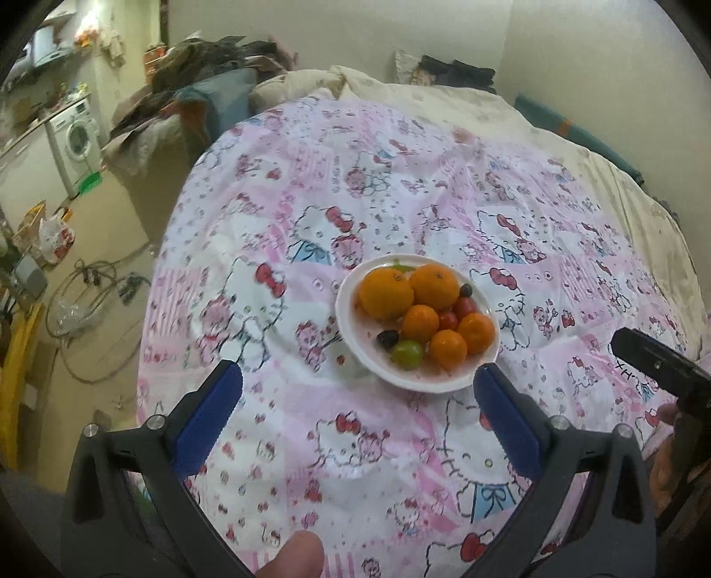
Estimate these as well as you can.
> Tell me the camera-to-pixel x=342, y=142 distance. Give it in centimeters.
Seen from the camera, pixel x=342, y=142 lies at a depth of 55.0 centimeters.
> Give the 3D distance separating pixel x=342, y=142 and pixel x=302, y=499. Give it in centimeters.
The segment joining pixel x=342, y=142 and pixel x=302, y=499 has a length of 62.2 centimeters.
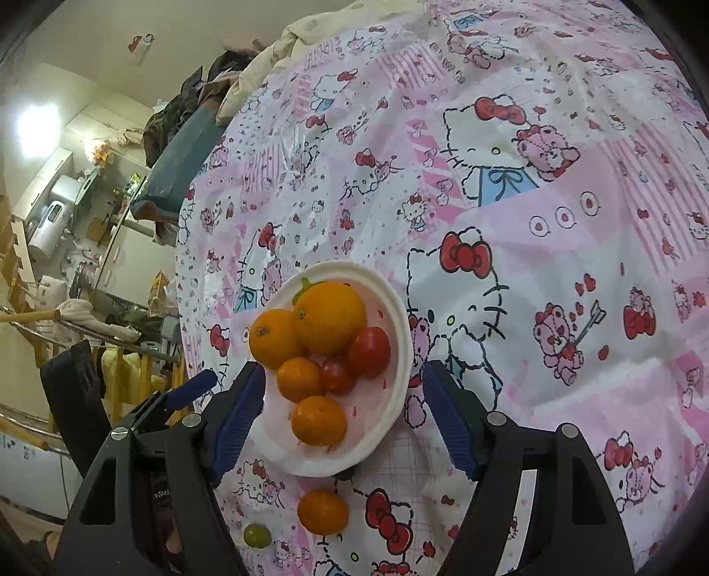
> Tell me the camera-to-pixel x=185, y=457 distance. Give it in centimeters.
Seen from the camera, pixel x=185, y=457 lies at a depth of 5.6 centimeters.
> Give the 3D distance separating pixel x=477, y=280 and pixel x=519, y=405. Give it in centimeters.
The segment joining pixel x=477, y=280 and pixel x=519, y=405 has a length of 8.6 centimeters.
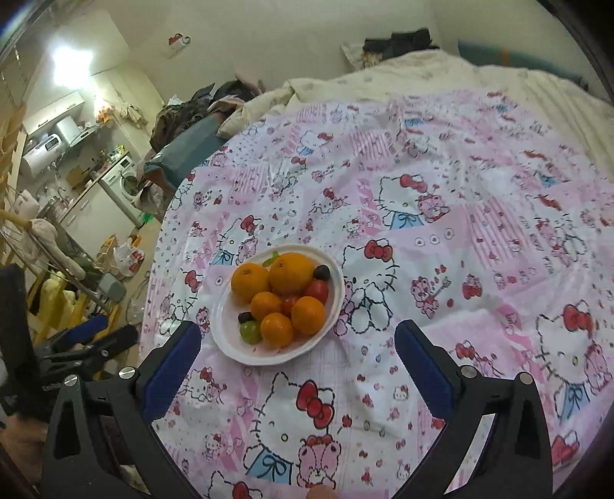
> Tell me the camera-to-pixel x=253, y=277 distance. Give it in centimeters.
Seen from the camera, pixel x=253, y=277 lies at a depth of 32.3 centimeters.
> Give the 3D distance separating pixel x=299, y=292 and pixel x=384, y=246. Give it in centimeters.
The segment joining pixel x=299, y=292 and pixel x=384, y=246 has a length of 12.9 centimeters.
